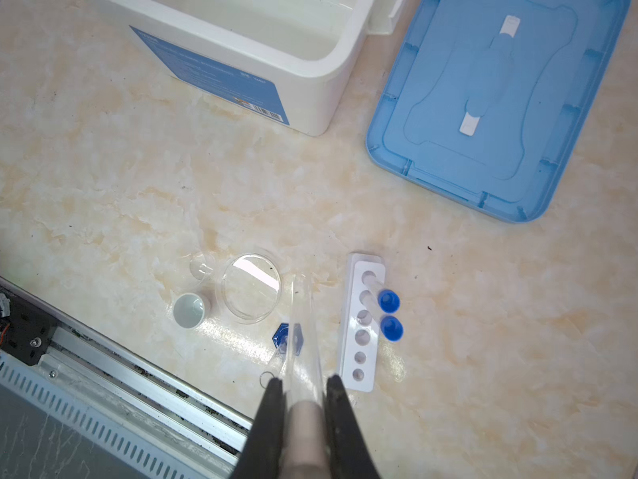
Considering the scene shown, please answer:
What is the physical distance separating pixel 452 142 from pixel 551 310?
0.781ft

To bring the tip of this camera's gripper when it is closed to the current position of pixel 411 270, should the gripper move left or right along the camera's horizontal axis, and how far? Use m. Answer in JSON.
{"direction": "right", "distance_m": 0.130}

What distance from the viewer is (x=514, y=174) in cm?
36.9

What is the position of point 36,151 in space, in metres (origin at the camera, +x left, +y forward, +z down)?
(0.452, 0.397, -0.131)

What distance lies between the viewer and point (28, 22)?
413 millimetres

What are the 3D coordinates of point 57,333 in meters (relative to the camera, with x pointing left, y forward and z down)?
(0.395, 0.376, 0.133)

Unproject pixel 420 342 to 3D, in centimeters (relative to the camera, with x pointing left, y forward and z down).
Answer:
(-13.2, 36.4, 12.8)

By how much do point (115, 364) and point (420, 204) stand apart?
1.593ft

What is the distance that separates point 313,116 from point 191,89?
0.724ft

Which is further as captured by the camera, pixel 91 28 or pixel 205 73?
pixel 91 28

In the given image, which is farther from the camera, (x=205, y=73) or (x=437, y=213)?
(x=437, y=213)

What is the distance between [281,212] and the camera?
0.38 metres

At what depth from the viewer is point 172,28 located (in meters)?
0.22

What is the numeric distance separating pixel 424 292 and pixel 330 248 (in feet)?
0.45

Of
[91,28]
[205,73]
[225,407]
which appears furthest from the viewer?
[91,28]

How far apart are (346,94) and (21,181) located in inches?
20.57

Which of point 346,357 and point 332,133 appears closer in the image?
point 346,357

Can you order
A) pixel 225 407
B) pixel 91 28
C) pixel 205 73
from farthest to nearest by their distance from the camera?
pixel 91 28, pixel 225 407, pixel 205 73

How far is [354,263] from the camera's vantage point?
1.181ft

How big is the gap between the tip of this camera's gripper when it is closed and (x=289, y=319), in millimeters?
282

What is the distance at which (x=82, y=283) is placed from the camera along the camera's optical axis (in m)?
0.38

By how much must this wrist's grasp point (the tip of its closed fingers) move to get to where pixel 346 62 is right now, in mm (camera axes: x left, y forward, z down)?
(-28, 121, -182)

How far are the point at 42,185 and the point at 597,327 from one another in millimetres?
805

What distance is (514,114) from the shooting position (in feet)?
1.23

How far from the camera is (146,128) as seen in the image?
0.40 meters

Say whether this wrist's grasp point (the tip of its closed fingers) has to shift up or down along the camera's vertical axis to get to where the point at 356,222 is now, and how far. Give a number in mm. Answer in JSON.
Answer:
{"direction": "up", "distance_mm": 72}

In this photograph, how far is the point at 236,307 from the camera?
14.68 inches
